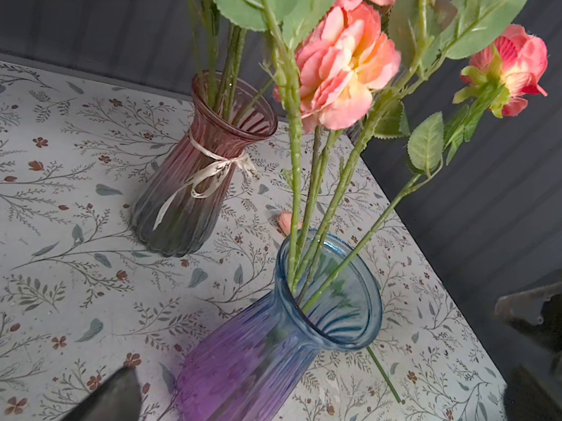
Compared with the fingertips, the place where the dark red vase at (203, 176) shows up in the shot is higher.
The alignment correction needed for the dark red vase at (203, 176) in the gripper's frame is 12.5 cm left and 9.4 cm down.
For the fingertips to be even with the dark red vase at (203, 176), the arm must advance 30.0 cm.
